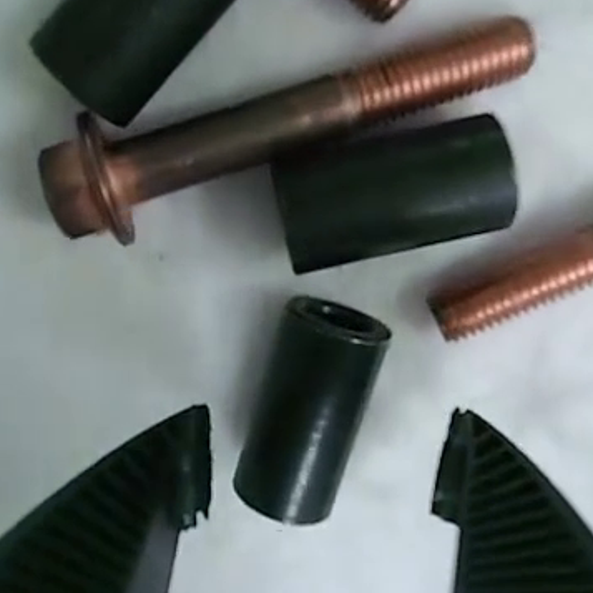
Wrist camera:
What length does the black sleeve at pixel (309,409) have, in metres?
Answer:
0.039
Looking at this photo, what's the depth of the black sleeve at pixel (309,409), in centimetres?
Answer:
12.6
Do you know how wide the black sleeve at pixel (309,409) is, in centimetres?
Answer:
1.8
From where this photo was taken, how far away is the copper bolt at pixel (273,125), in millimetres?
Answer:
117
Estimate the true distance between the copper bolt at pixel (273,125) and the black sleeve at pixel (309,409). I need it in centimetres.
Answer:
4.7
